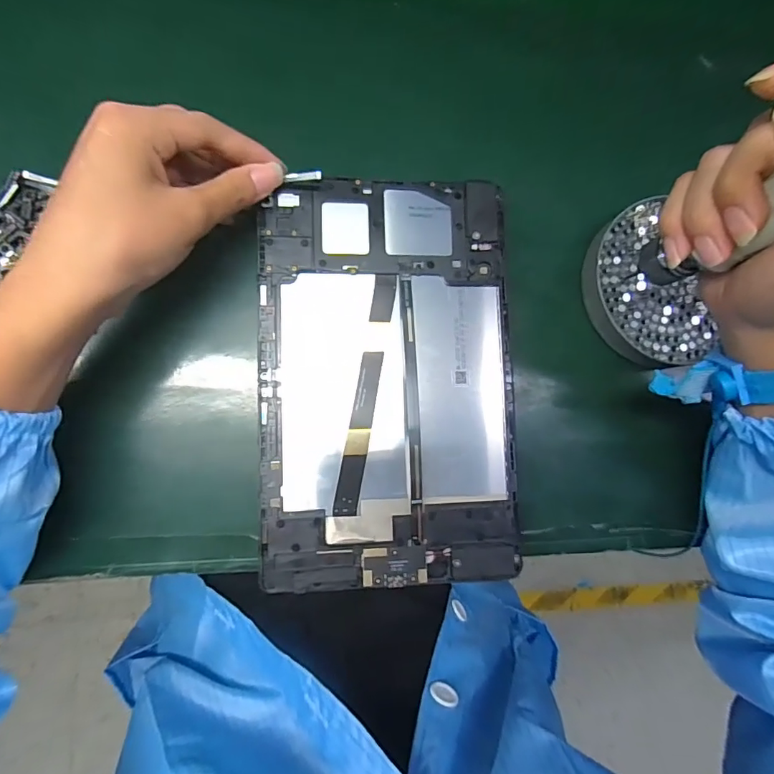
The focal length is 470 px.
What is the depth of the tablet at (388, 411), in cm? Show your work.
Opposite edges: (385, 181), (390, 587)
True size ~ 23.7 cm
Apparent size = sqrt((390 - 385)**2 + (587 - 181)**2) = 406 px
Depth = focal length * true size / apparent size = 470 * 23.7 / 406 = 27.4 cm
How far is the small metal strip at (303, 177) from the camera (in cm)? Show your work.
Opposite edges: (283, 178), (322, 175)
True size ~ 2.2 cm
Apparent size = sqrt((322 - 283)**2 + (178 - 175)**2) = 39 px
Depth = focal length * true size / apparent size = 470 * 2.2 / 39 = 26.5 cm
